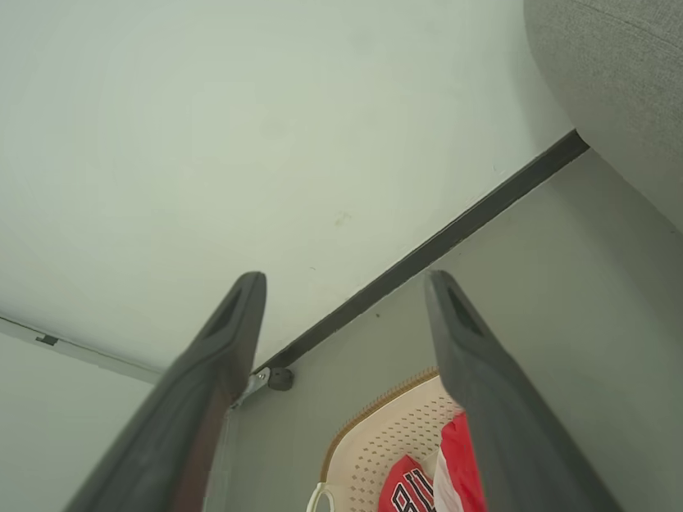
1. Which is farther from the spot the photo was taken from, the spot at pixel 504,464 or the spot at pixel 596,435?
spot at pixel 596,435
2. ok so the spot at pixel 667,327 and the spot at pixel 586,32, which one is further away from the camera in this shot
spot at pixel 667,327
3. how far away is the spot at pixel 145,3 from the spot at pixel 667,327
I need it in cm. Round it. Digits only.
68
